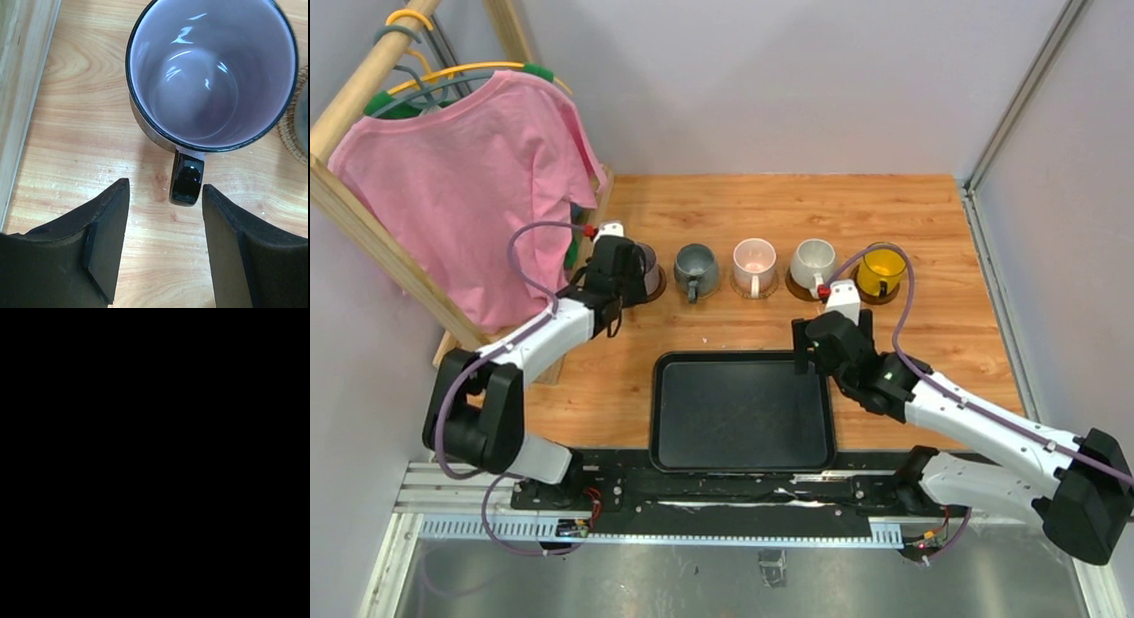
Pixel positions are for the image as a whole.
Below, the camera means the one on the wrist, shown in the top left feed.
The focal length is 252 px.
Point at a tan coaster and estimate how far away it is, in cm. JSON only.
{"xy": [294, 128], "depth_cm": 20.1}
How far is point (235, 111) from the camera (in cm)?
19.5
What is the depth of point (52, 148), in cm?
21.8
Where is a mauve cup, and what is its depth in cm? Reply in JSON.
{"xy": [210, 71], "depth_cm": 20.4}
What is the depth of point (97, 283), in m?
0.084
